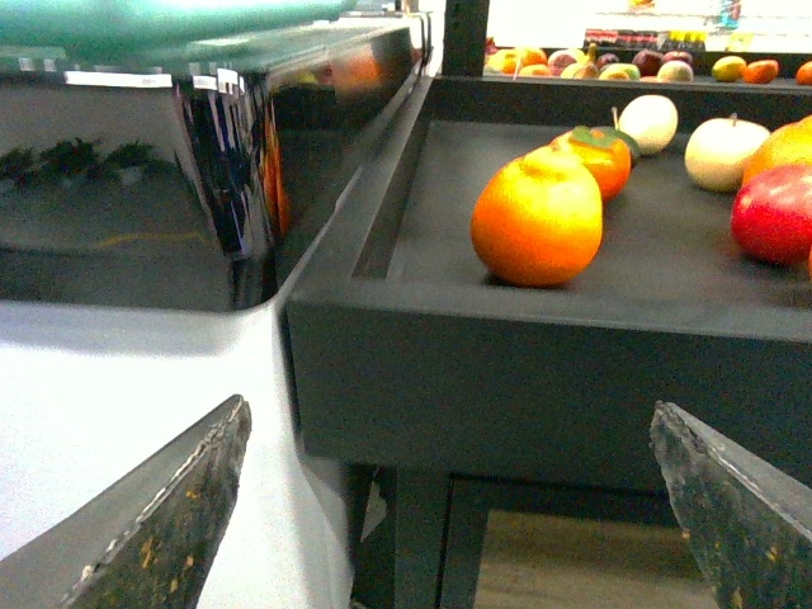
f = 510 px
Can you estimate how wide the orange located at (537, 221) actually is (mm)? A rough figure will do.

The span of the orange located at (537, 221) from edge to edge is 86 millimetres.

